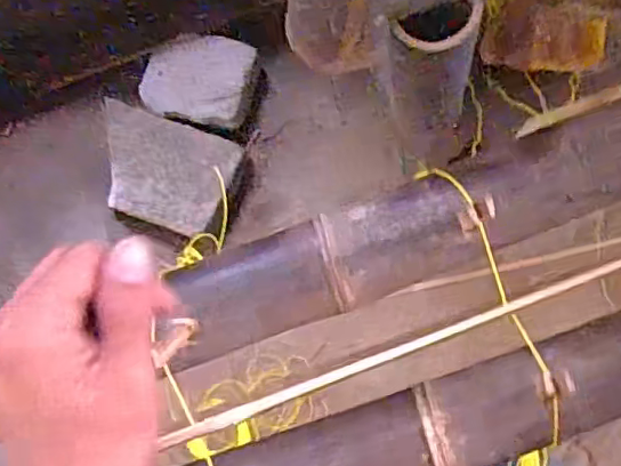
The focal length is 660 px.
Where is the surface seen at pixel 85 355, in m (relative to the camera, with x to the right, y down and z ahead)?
(-0.086, 0.048, 0.262)

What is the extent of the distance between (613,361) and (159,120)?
104.5cm

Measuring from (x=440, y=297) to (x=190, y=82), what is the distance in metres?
0.985

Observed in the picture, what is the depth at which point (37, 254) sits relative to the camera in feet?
4.991

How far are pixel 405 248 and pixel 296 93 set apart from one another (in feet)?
3.118

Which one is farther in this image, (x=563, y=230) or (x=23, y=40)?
(x=23, y=40)

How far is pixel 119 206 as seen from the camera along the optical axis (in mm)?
1298

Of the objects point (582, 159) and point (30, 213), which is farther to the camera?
point (30, 213)

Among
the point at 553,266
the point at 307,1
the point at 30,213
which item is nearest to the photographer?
the point at 553,266

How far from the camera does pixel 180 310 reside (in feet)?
1.318

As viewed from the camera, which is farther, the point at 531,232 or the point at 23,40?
the point at 23,40

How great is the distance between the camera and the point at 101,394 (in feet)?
0.852

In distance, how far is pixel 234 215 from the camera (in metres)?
1.296

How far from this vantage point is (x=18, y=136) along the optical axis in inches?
57.46

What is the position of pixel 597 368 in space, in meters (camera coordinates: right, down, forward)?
(0.176, 0.083, 0.387)

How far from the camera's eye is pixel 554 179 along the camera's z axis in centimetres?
40.6

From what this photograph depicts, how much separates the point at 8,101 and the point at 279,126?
57.1 centimetres

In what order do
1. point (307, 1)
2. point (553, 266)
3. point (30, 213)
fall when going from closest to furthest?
point (553, 266) → point (307, 1) → point (30, 213)

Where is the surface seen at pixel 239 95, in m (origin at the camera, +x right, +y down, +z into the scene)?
(-0.131, -0.259, 1.292)

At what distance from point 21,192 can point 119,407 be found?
4.413ft

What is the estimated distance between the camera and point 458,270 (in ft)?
1.332

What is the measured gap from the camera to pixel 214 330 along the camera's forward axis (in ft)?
1.352

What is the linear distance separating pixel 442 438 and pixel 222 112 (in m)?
1.008
